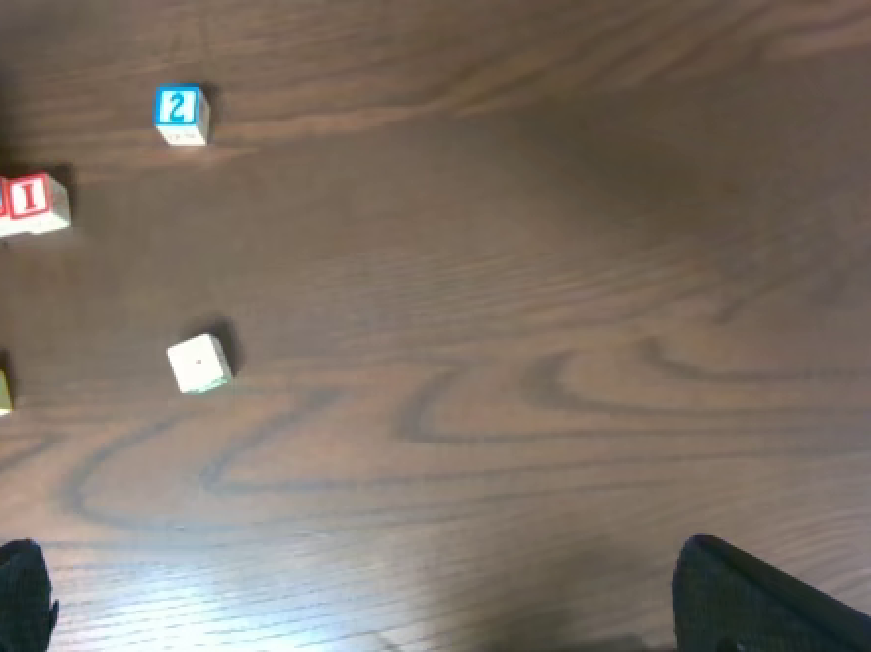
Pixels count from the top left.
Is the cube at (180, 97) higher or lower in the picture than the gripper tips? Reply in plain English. In the picture, the cube at (180, 97) appears higher than the gripper tips.
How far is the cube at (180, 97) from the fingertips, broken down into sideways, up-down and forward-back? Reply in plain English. Looks like 12.0 centimeters to the left, 4.8 centimeters up and 40.0 centimeters forward.
